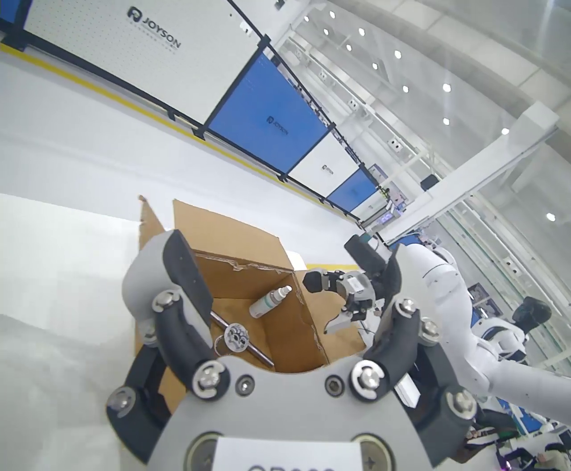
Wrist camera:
(1) Figure out whether the surface at x=323, y=90 or the surface at x=451, y=326 is nearer the camera.
Solution: Should be the surface at x=451, y=326.
(2) Estimate depth: the surface at x=292, y=178. Report lengths in metres. No need to be exact.
Solution: It's roughly 3.5 metres from the lens.
(3) Looking at this photo, what's the depth of the surface at x=476, y=199 in metres? No need to be exact.
Solution: The surface at x=476, y=199 sits about 5.4 metres away.
